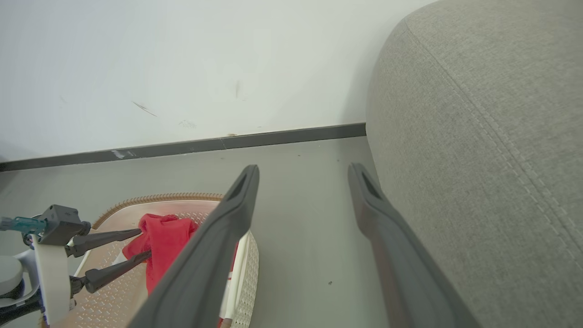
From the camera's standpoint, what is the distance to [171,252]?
1.069 ft

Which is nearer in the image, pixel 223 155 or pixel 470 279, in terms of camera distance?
pixel 470 279

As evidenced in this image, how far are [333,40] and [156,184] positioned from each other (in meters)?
0.587

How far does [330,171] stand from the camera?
1.857 feet

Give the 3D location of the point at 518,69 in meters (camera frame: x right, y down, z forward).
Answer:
(0.175, -0.070, 0.165)

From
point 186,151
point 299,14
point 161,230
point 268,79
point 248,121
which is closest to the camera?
point 161,230

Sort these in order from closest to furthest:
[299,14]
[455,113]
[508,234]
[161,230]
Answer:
1. [508,234]
2. [455,113]
3. [161,230]
4. [299,14]

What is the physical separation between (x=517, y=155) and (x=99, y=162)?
39.18 inches

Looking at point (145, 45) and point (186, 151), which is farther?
point (186, 151)

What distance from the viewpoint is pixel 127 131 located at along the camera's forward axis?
634mm

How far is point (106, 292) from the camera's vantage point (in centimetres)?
37.5

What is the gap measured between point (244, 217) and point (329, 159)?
0.520 meters

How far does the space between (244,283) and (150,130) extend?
0.540 m

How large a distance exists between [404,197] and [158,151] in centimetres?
69.7

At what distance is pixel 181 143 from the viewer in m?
0.663

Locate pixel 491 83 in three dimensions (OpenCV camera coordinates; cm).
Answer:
(15.9, -6.2, 17.2)

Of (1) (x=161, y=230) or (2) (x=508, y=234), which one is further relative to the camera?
(1) (x=161, y=230)

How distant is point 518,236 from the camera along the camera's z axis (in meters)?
0.128

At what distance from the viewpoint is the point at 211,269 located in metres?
0.063

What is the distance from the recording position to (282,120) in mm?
582

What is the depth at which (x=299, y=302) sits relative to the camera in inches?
15.62

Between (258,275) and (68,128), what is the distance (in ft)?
2.286

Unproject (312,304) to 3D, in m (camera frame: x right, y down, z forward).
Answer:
(0.038, 0.254, 0.391)
